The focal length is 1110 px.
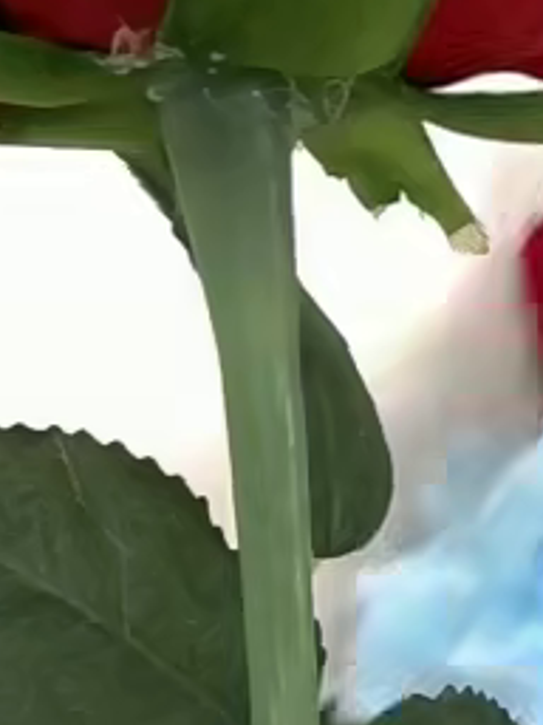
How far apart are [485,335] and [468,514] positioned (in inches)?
2.58

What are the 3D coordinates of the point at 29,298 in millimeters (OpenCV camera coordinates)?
(-60, -16, 278)

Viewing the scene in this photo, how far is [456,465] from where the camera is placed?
297mm

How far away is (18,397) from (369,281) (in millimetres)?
100

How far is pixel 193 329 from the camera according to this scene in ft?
0.946

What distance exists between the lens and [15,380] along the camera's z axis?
0.272 metres

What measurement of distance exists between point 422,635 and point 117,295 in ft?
0.370

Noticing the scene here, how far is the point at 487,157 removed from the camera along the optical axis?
1.074 ft

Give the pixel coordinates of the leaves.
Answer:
[29,615]

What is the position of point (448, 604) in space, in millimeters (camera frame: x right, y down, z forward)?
(39, 53, 243)

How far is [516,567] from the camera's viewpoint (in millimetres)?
241

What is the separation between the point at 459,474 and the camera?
0.963ft

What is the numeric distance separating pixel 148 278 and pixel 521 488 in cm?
10.8

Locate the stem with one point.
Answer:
(264, 531)

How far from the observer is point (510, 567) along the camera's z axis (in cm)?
24.2

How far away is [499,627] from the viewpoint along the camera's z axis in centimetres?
23.1
